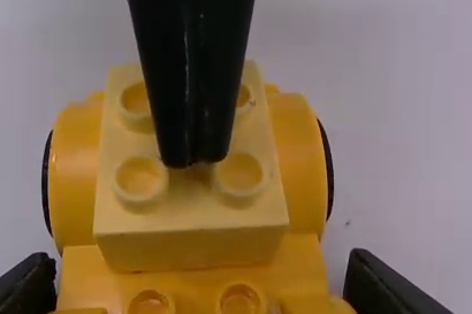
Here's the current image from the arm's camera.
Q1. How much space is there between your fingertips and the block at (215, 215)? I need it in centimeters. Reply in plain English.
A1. From the fingertips, the distance to the block at (215, 215) comes to 2.8 cm.

